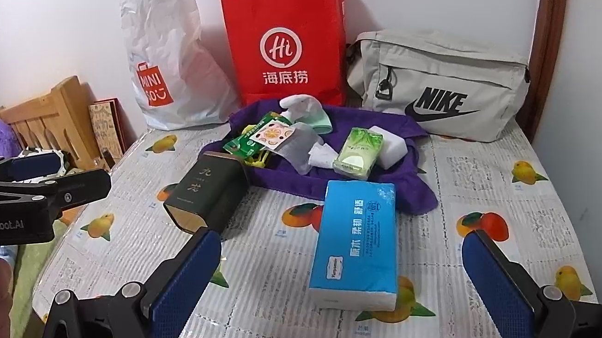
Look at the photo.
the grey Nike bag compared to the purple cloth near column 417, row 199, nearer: The purple cloth
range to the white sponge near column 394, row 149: 0.432 metres
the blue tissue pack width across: 0.086 metres
